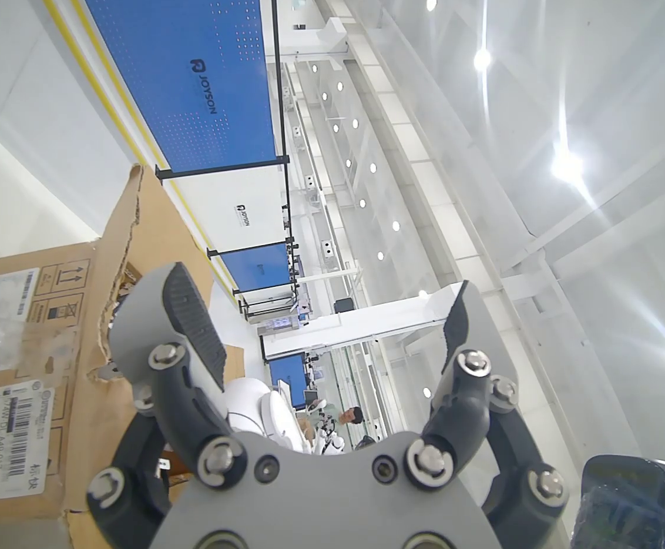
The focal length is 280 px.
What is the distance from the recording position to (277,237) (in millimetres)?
3609

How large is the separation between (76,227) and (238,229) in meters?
2.949

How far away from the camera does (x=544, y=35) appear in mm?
3499

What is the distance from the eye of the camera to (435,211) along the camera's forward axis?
5.588 m

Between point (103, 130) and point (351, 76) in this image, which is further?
point (351, 76)

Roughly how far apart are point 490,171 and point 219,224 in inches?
182.06

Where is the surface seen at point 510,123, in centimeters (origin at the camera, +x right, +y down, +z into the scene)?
(286.8, -243.8, 441.7)

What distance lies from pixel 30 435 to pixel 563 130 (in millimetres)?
5334

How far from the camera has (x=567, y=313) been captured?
166.74 inches

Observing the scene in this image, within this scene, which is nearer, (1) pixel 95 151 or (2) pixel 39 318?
(2) pixel 39 318

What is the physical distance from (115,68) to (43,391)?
2279 mm

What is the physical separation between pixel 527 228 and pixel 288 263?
12.866ft

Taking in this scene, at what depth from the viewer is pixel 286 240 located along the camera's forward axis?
3.707m

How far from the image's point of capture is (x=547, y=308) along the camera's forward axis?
4.551 meters

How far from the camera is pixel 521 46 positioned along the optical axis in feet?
12.648

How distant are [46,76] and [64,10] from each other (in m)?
0.444

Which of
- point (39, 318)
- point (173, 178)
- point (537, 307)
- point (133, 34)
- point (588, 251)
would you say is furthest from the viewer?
point (537, 307)

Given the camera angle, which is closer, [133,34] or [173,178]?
[133,34]

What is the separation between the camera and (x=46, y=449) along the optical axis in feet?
0.603

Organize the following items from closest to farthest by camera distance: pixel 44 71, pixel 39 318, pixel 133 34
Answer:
pixel 39 318 < pixel 44 71 < pixel 133 34

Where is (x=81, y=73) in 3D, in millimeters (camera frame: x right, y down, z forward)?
(-1460, -1164, 1468)

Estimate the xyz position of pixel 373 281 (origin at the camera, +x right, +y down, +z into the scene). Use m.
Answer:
(1.078, 0.191, 7.408)

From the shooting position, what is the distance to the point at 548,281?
4447 mm
